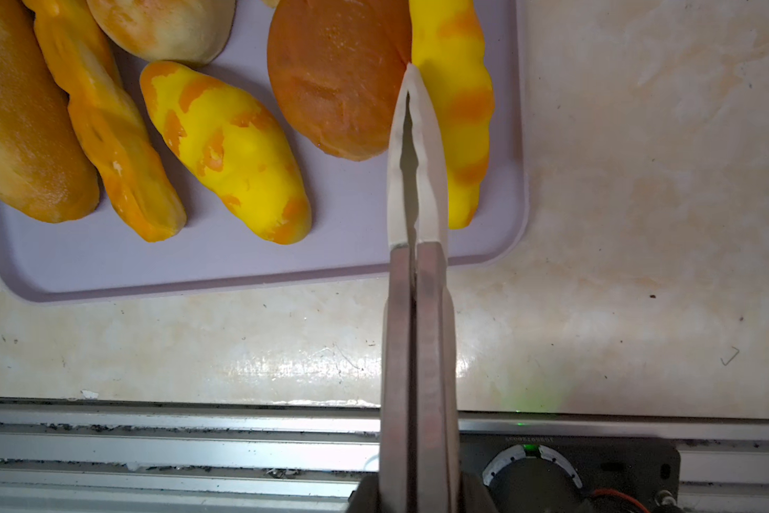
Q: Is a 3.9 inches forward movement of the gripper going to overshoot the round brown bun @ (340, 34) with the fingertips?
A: Nope.
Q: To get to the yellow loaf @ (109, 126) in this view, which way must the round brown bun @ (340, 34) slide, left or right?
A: left
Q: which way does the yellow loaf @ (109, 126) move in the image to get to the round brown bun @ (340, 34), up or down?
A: up
